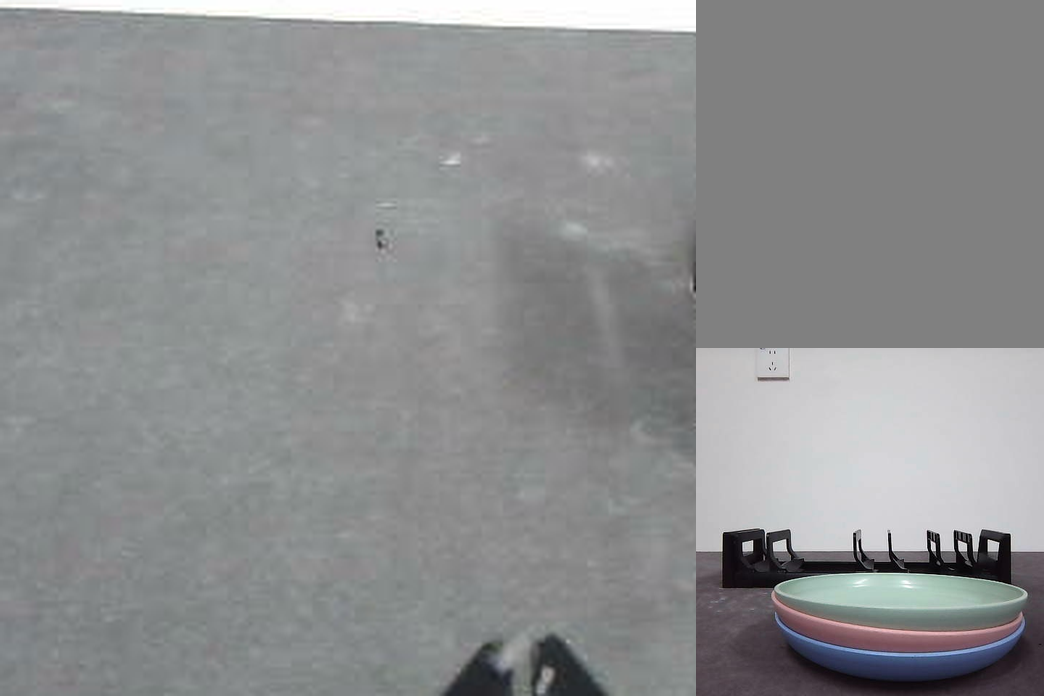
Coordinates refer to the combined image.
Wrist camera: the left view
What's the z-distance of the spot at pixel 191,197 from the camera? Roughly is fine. Roughly 50 centimeters from the viewpoint.
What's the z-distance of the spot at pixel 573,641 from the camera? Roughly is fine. Roughly 28 centimeters from the viewpoint.
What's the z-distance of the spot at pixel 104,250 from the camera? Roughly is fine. Roughly 46 centimeters from the viewpoint.
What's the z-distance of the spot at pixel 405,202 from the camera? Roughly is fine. Roughly 50 centimeters from the viewpoint.
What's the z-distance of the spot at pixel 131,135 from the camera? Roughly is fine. Roughly 56 centimeters from the viewpoint.
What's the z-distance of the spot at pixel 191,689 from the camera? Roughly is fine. Roughly 28 centimeters from the viewpoint.
